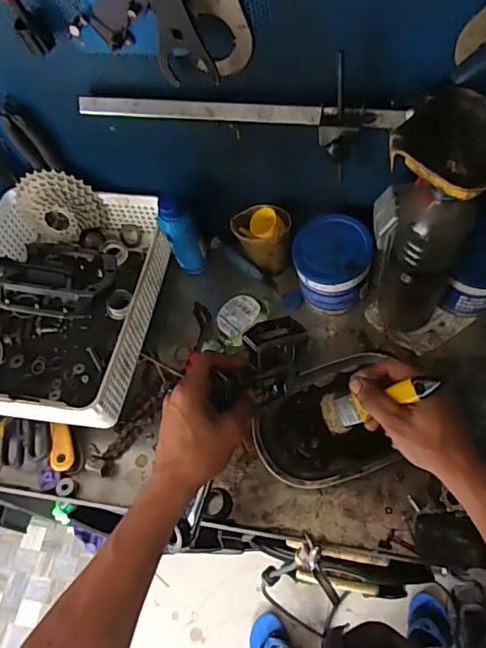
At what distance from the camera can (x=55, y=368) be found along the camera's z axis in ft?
2.275

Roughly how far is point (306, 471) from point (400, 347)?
0.690 feet

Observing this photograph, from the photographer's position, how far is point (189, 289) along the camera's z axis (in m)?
0.787

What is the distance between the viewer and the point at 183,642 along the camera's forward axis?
1285 mm

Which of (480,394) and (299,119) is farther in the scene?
(480,394)

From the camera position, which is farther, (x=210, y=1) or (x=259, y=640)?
(x=259, y=640)

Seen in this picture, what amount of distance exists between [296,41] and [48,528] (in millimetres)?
1486

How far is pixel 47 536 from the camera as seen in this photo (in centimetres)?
150.4

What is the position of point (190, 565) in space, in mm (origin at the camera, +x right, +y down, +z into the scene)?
(-148, 697, 1397)

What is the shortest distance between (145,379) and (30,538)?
1073 millimetres

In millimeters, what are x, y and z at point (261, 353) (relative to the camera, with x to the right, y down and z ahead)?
(19, 30, 486)

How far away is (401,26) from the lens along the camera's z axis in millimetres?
455

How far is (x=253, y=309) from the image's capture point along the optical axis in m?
0.688

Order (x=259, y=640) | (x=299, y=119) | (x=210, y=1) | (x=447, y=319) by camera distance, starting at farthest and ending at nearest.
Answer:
(x=259, y=640) → (x=447, y=319) → (x=299, y=119) → (x=210, y=1)

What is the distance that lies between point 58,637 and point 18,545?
1.316 m

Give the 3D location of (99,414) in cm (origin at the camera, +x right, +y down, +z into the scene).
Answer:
(-16.5, 10.7, 58.9)

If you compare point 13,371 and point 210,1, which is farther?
point 13,371

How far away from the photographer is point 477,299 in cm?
62.0

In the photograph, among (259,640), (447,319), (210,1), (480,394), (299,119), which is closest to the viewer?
(210,1)

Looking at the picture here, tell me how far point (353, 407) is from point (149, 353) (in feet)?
1.091

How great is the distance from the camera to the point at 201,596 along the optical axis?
134.6 centimetres

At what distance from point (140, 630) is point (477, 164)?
1.411m

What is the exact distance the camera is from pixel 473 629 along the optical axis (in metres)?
1.093
